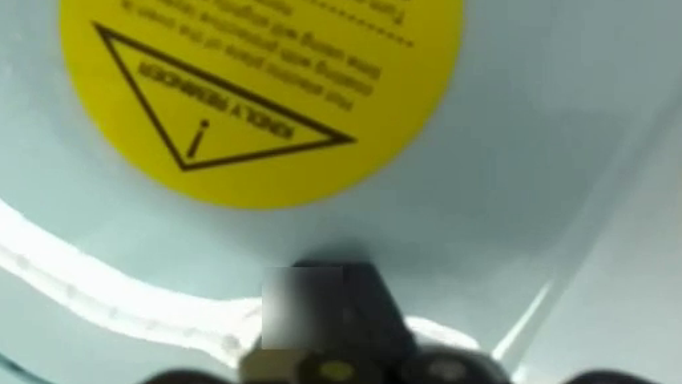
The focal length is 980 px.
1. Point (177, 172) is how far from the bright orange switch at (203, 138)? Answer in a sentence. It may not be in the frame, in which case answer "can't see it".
can't see it
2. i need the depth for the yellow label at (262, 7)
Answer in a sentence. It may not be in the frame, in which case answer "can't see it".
The camera sees the yellow label at (262, 7) at a depth of 15.7 centimetres.
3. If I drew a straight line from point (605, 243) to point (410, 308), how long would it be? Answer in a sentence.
distance from point (605, 243) to point (410, 308) is roughly 3.5 centimetres
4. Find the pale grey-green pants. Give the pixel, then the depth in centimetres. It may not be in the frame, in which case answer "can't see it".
can't see it
